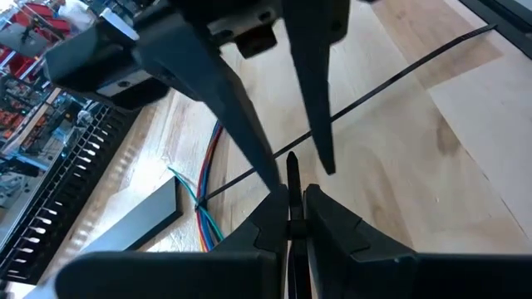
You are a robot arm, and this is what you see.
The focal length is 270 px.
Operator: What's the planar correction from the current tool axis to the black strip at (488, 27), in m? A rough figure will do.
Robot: 0.14 right; 0.07 up
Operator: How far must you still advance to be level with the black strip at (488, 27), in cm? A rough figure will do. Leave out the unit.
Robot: 11
